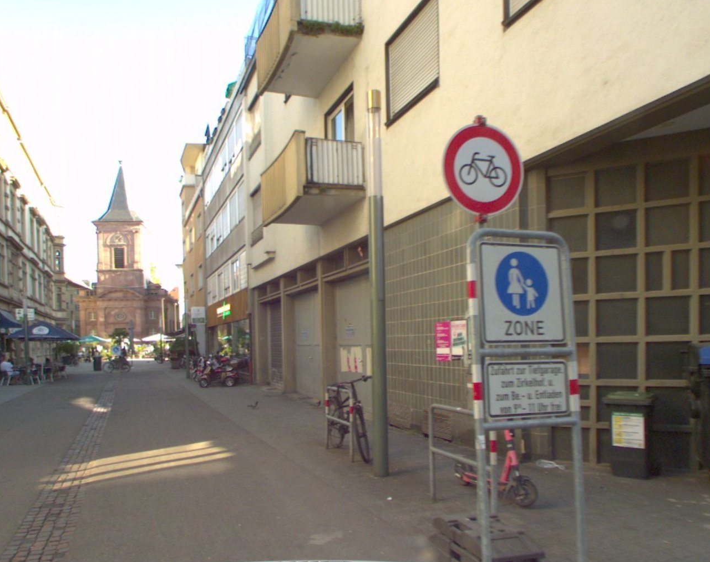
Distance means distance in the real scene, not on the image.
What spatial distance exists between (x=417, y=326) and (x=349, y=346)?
162 inches

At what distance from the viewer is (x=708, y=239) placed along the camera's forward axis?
650 cm

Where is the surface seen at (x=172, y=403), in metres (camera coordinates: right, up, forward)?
(-5.40, -3.51, 14.99)

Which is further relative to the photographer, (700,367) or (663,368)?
(663,368)

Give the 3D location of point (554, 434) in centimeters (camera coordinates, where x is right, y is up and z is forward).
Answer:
(244, -190, 677)

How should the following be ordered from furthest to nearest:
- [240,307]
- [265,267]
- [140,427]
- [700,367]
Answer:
[240,307]
[265,267]
[140,427]
[700,367]

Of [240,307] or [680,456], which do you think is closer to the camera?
[680,456]

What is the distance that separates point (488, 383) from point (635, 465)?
3887 millimetres

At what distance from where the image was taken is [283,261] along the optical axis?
650 inches

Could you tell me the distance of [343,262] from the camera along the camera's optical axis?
1275 cm

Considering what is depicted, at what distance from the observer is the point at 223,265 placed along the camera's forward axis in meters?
26.2

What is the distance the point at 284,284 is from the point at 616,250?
11.6 metres

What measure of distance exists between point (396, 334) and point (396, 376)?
776 millimetres

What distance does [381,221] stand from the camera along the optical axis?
6.52 metres

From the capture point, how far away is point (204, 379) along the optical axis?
20176mm

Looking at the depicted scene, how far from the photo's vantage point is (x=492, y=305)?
130 inches

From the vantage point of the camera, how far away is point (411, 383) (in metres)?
9.35

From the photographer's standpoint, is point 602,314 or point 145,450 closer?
point 602,314

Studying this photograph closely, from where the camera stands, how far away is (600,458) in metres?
6.62

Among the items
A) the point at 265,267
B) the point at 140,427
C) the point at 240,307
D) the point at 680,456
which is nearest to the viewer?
the point at 680,456

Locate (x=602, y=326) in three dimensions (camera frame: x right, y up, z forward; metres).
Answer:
(2.91, -0.58, 6.76)

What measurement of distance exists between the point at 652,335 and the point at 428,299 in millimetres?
3272

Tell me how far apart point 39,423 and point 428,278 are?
8.86m
